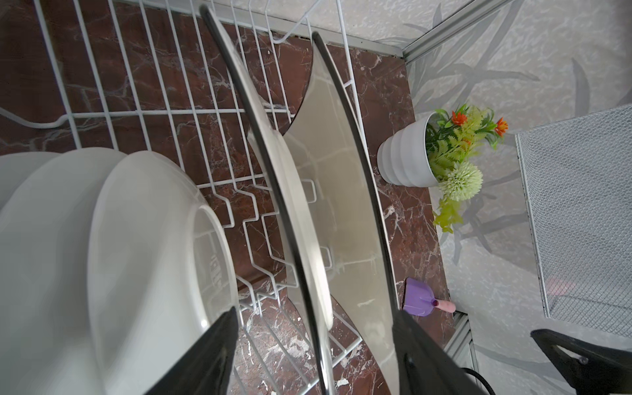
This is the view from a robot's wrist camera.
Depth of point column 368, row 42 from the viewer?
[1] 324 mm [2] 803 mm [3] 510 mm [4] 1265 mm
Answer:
[3] 510 mm
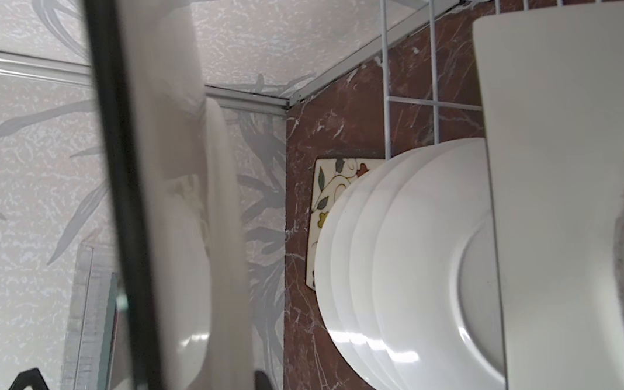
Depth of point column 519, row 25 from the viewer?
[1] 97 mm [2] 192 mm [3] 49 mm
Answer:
[2] 192 mm
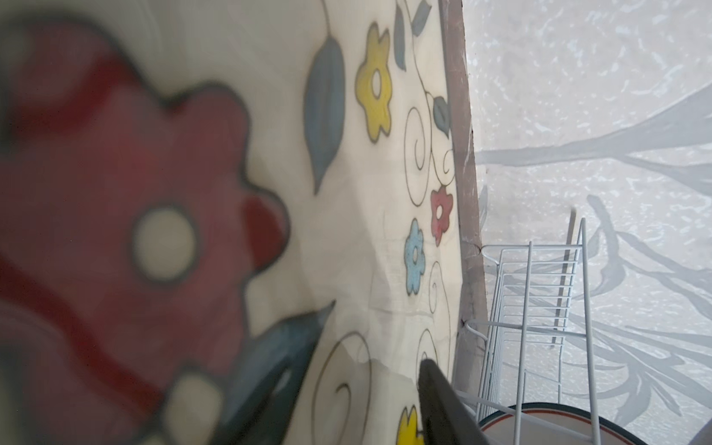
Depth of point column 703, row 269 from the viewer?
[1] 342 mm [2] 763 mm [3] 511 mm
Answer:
[1] 342 mm
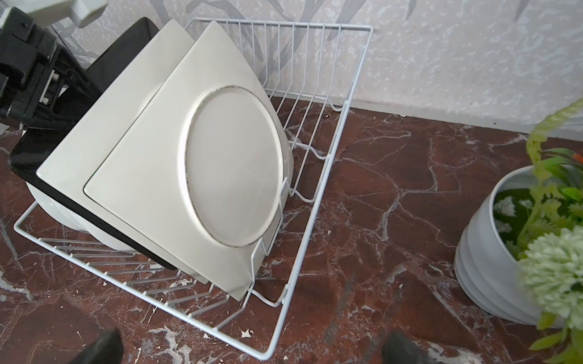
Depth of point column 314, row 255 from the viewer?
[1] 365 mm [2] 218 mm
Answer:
[1] 365 mm
